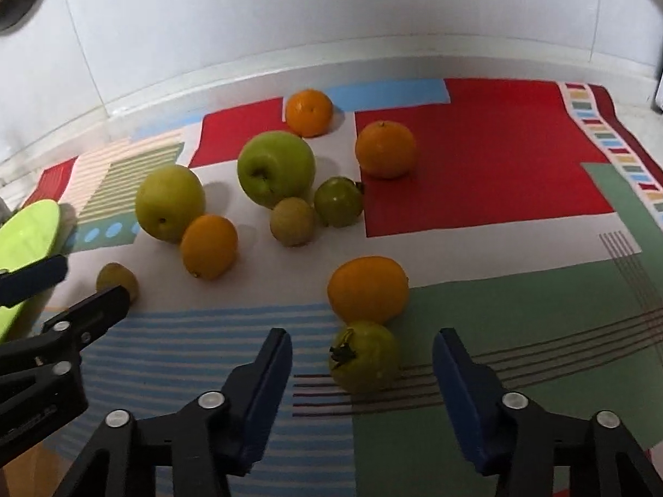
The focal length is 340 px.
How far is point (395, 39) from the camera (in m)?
0.287
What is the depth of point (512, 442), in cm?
6.2
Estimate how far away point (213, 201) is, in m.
0.229
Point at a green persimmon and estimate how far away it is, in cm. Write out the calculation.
Pixel: (365, 356)
Edge pixels: (329, 360), (400, 353)
Apparent span = sqrt((400 - 329)**2 + (360 - 353)**2) = 71 px
Real span ~ 2.7 cm
Depth = focal length * real span / apparent span = 340 * 2.7 / 71 = 12.9 cm
